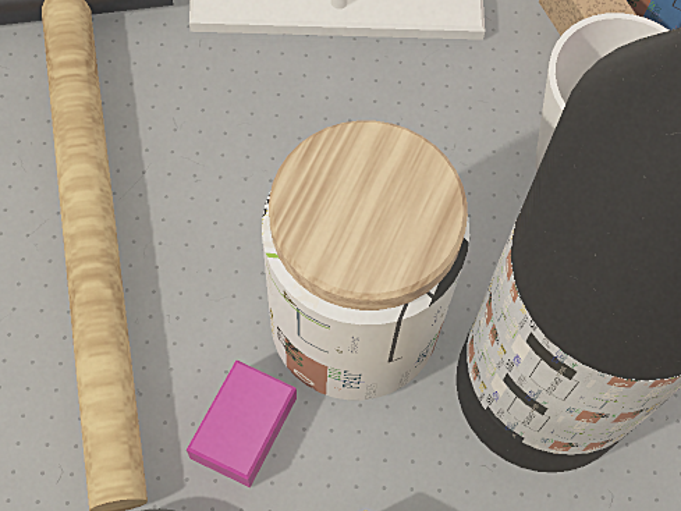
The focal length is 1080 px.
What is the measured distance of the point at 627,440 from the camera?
1.679 feet

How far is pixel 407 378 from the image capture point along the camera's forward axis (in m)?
0.50

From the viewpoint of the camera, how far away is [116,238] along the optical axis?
0.53m

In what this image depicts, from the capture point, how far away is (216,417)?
0.49 m

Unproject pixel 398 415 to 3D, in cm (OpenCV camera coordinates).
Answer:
(2.8, 7.6, 51.4)

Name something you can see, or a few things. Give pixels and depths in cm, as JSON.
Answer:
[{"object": "block", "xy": [243, 423], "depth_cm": 48.9}, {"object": "hammer", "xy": [84, 188], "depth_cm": 52.7}]

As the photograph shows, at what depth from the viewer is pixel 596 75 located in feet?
1.01

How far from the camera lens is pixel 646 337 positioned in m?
0.33

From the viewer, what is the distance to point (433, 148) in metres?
0.42

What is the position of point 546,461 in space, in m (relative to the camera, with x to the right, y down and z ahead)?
(0.093, 0.093, 0.484)

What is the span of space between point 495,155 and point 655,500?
0.637 ft

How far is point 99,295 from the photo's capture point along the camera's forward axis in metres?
0.51

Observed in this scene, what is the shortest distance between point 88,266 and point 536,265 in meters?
0.24
